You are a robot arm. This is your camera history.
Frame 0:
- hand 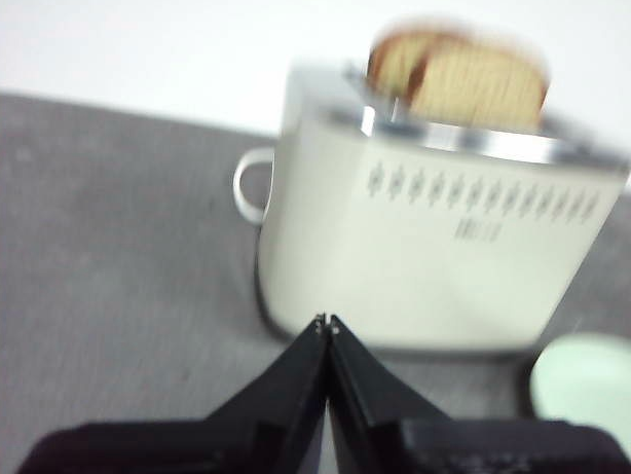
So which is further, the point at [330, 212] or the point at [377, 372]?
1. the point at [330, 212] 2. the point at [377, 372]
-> 1.
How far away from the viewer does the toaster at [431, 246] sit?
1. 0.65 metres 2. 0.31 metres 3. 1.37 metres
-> 2.
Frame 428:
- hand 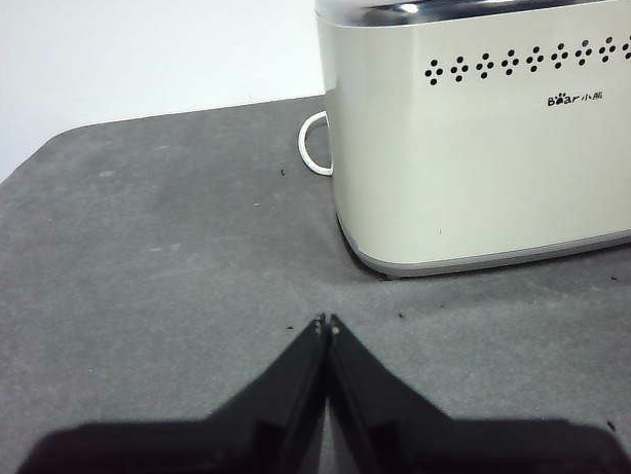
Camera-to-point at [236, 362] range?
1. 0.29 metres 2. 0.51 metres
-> 1.
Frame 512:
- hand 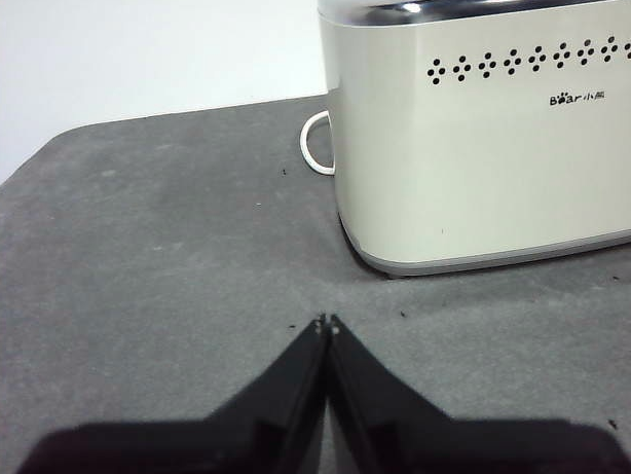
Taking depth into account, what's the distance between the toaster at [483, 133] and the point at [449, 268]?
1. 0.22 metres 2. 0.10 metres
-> 2.
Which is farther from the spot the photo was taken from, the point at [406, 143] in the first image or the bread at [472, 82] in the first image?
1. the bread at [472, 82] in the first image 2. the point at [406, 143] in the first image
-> 1.
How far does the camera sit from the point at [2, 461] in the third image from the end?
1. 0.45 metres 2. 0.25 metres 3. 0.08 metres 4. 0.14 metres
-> 2.
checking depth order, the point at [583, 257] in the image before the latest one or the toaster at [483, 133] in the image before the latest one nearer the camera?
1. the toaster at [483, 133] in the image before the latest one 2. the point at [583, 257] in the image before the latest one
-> 1.
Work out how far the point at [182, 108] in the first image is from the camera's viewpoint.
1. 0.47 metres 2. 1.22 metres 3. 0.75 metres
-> 3.
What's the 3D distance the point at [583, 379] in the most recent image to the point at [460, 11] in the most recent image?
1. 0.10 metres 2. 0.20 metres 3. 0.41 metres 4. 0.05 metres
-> 2.
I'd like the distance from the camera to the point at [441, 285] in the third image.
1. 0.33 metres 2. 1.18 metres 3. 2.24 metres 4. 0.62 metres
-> 1.
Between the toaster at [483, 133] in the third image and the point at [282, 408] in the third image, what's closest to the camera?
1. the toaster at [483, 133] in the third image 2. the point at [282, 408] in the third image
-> 2.
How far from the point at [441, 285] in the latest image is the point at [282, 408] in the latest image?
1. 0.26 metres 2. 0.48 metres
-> 1.
